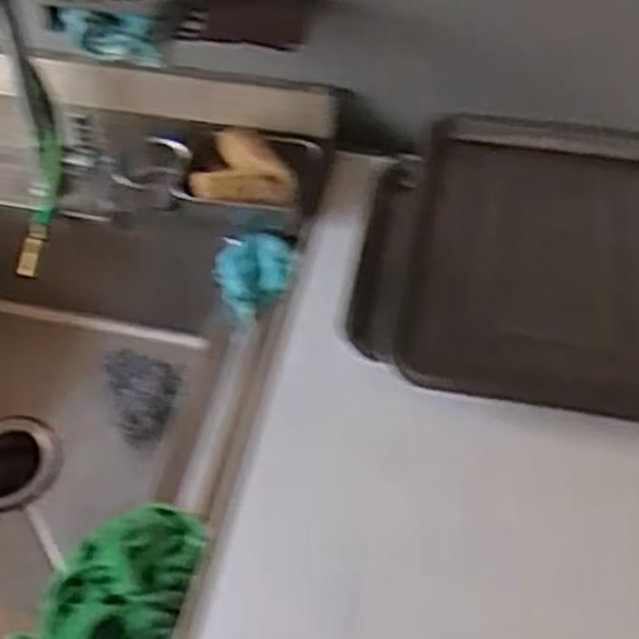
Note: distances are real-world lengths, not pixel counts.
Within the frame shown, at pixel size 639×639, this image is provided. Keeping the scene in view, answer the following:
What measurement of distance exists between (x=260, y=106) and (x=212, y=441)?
37.8 centimetres

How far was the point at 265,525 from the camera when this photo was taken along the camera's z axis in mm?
702

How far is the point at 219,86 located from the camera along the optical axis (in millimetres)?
986

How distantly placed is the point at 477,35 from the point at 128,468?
58.7 centimetres

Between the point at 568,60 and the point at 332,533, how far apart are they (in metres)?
0.541

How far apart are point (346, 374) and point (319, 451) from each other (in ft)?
0.233

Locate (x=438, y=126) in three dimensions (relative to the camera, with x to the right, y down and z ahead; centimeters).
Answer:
(12.4, -20.2, 95.6)

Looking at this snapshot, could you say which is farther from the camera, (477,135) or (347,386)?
(477,135)

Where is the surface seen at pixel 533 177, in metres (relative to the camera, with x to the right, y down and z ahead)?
(0.217, -0.146, 0.941)

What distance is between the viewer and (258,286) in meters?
0.935

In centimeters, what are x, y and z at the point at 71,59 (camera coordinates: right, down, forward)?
(-27.8, -29.0, 99.6)

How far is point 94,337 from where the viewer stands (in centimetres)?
114.4

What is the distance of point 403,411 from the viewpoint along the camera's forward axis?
2.429 feet

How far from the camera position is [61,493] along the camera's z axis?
102.2 centimetres

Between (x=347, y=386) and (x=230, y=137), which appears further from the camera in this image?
(x=230, y=137)

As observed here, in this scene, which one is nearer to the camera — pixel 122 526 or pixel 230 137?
pixel 122 526

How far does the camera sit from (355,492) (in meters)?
0.712

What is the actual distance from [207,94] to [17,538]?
51.4 cm

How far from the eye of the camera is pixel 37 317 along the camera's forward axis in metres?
1.166

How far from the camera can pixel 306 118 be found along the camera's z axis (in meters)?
1.006

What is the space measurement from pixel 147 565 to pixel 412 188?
1.465 feet
